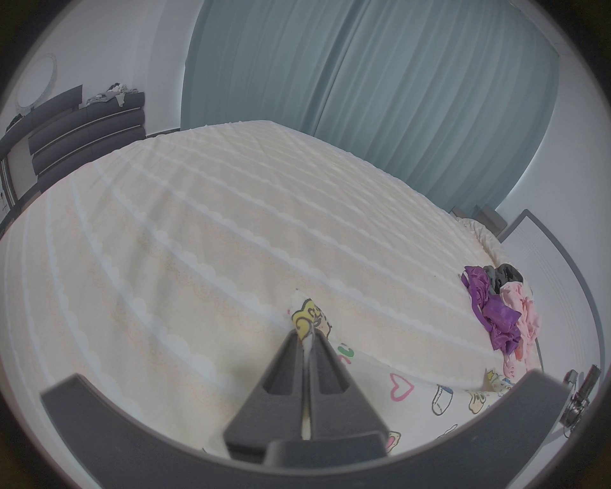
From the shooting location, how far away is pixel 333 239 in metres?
0.278

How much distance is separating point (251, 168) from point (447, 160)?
1.378 metres

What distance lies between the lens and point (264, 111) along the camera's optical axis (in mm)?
1100

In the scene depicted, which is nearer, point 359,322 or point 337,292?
point 359,322

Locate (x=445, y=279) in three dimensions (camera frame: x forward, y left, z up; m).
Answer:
(0.320, -0.341, -0.084)

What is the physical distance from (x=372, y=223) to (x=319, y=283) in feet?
0.764

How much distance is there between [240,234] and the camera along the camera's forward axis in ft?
0.726

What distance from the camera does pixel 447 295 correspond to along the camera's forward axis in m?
0.280

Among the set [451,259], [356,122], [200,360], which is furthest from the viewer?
[356,122]

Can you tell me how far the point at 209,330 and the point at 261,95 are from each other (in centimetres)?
156.6

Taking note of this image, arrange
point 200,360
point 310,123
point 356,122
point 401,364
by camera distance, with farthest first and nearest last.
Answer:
point 310,123, point 356,122, point 401,364, point 200,360

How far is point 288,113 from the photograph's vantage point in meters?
1.068

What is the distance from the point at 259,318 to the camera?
0.155 meters

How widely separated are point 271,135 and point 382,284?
74.1 cm

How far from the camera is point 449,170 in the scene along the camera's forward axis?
3.087 ft

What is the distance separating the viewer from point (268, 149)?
0.495 m

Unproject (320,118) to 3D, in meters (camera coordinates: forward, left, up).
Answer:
(1.045, -0.118, 0.934)

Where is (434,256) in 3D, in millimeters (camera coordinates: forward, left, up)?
(373, -347, -32)

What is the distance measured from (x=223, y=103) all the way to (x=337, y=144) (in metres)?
1.102

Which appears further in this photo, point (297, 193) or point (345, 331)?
point (297, 193)

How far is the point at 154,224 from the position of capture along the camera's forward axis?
179 mm

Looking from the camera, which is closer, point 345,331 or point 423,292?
point 345,331

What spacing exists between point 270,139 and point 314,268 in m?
0.598
